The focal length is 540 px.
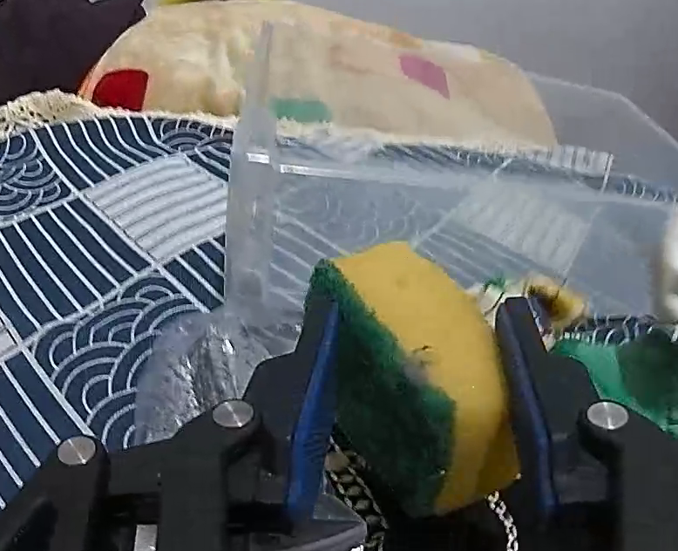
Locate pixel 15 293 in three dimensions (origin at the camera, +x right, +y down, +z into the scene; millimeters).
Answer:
(-142, 14, 204)

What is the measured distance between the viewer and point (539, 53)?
1616 millimetres

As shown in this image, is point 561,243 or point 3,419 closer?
point 3,419

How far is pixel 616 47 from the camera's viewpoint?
63.66 inches

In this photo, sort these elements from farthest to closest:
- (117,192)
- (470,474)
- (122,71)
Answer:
(122,71), (117,192), (470,474)

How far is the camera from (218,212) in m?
0.275

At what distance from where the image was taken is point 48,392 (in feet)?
0.576

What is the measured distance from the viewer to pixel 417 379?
104 millimetres

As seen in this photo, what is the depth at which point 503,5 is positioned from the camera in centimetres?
149.1

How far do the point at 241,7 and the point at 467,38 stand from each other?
105.2 centimetres

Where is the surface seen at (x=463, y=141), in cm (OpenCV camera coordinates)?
(8.6, -9.2, 35.6)

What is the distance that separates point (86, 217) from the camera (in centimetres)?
25.0

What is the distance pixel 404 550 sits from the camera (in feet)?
0.415

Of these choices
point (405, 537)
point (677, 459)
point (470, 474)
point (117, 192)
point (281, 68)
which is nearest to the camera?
point (677, 459)

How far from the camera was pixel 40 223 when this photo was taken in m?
0.239

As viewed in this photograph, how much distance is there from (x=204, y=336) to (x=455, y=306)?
0.082 metres

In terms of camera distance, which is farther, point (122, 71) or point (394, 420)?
point (122, 71)

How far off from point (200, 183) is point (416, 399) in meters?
0.225

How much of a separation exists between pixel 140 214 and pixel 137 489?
0.682 ft

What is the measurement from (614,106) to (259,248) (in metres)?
0.285

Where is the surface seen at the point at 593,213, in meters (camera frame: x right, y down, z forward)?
(0.104, -0.023, 0.202)

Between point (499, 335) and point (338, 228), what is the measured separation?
0.326 feet
